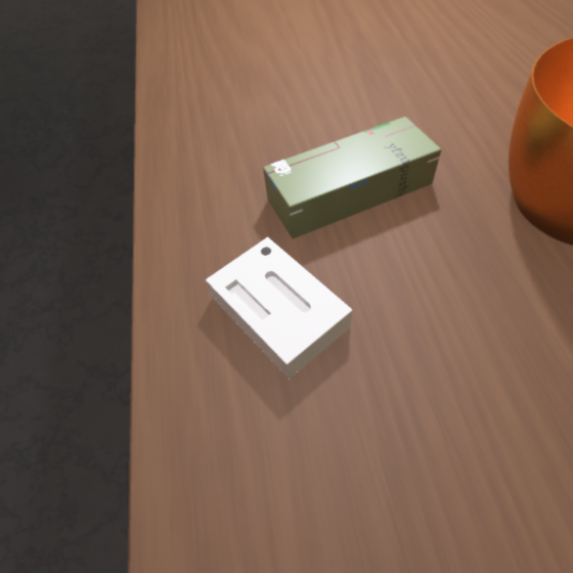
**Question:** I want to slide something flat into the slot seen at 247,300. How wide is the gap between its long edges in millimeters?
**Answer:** 12 millimetres

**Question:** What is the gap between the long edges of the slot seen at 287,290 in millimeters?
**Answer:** 10 millimetres

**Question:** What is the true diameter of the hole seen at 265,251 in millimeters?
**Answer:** 10 millimetres

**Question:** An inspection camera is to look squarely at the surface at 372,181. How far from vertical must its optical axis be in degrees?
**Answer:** 89 deg

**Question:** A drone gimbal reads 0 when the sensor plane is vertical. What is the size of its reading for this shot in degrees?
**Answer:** 55 deg

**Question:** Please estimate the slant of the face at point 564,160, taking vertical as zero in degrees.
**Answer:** 2 deg

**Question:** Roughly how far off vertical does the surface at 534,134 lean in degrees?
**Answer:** 2 deg

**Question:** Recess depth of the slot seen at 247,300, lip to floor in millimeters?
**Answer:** 8 millimetres

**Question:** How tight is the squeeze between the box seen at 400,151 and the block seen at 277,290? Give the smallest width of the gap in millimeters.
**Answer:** 27 millimetres

